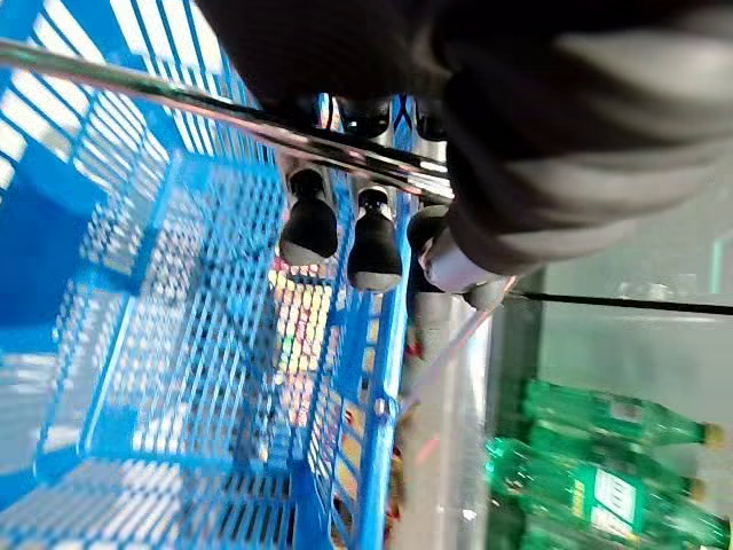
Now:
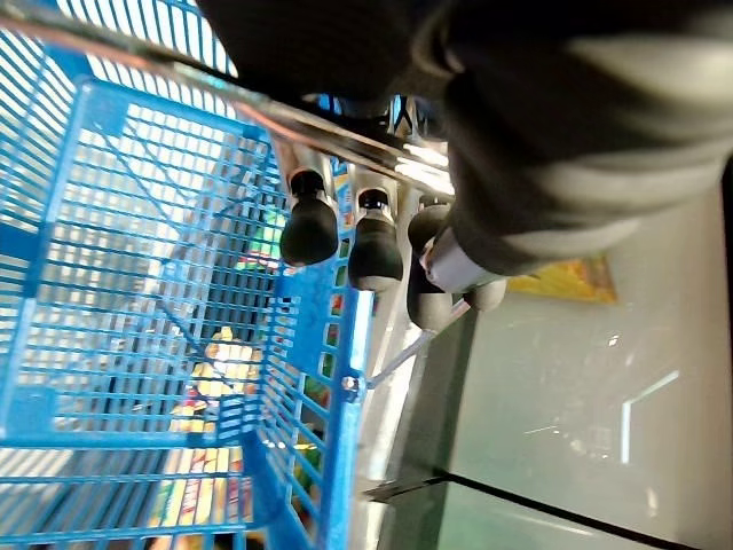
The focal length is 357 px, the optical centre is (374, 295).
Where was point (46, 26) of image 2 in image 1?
moved
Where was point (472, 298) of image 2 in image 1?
on the gripper
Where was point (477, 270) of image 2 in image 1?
on the gripper
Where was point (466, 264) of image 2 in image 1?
on the gripper
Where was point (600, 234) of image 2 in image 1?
on the gripper
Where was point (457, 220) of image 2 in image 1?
on the gripper
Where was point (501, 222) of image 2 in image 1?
on the gripper
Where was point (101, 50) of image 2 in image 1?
moved
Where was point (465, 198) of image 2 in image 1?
on the gripper
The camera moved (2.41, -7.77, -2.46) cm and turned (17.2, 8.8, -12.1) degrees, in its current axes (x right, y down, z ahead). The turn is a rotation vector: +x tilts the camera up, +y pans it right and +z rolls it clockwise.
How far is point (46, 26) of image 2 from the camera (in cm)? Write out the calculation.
In image 1: it moved, so can't triangulate
Estimated depth ≈ 7.6 cm
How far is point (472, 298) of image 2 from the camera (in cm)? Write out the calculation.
In image 1: it moves with the camera, so can't triangulate
Estimated depth ≈ 13.1 cm
